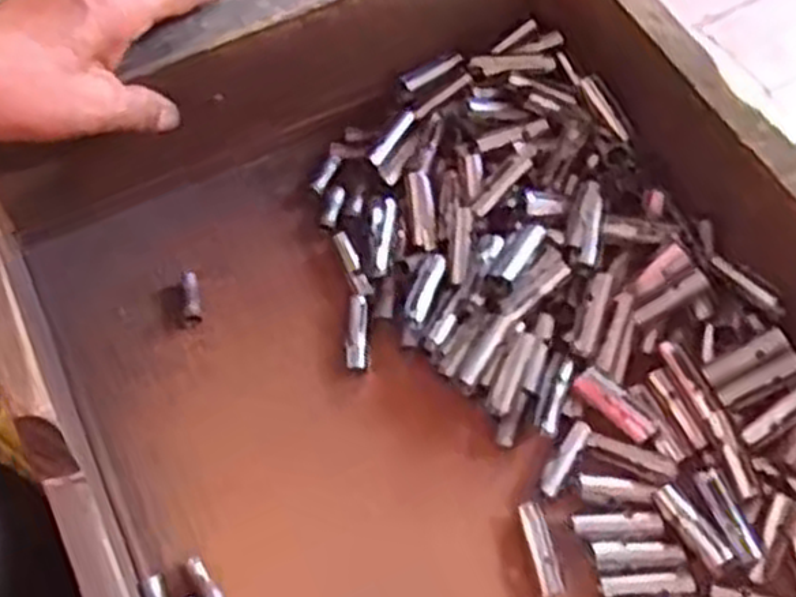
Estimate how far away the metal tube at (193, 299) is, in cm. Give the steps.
Edges: (187, 271), (193, 326)
Actual span ≈ 2.7 cm
Apparent span = sqrt((193 - 187)^2 + (326 - 271)^2) = 55 px
Focal length ≈ 990 px
Depth = focal length * actual span / apparent span = 990 * 2.7 / 55 = 48.6 cm
